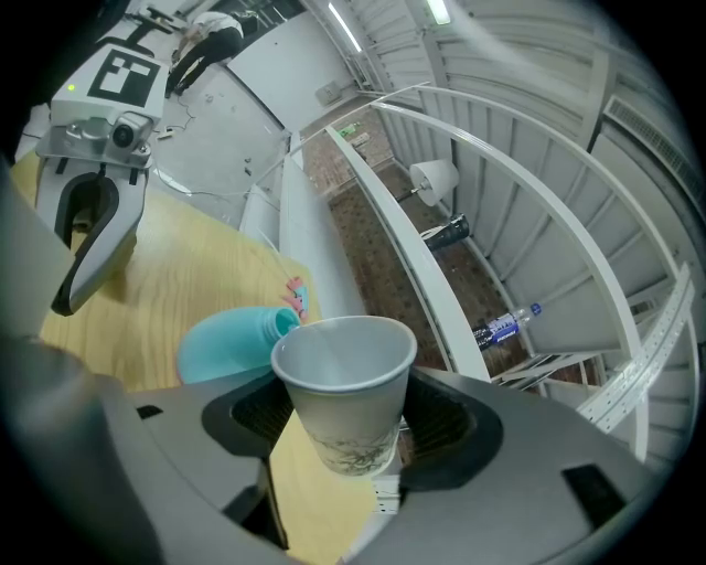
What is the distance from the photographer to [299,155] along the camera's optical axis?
277.9 cm

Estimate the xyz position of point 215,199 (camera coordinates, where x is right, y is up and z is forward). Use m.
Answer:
(-1.104, 0.696, 1.063)

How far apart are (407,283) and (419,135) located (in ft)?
2.892

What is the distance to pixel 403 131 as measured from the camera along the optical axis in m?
0.851

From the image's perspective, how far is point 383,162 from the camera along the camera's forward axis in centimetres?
146.3

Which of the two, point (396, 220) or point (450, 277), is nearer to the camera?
point (396, 220)

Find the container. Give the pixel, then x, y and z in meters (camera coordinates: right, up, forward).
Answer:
(226, 344), at (-0.084, -0.042, 0.094)

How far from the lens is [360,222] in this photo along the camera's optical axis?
1390 mm

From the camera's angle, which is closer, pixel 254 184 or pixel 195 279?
pixel 195 279

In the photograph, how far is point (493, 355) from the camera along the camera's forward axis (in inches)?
25.93

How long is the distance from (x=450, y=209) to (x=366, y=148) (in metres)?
1.582

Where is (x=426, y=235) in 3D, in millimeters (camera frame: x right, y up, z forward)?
(237, 149, 480)

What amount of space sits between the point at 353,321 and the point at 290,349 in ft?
0.135

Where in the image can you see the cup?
(339, 382)

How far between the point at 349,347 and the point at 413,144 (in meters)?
1.279

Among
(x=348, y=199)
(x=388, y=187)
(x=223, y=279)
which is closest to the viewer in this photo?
(x=223, y=279)

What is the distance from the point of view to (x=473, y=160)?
1.567 feet

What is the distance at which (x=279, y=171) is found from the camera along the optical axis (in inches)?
91.28

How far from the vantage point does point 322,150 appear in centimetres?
234.0
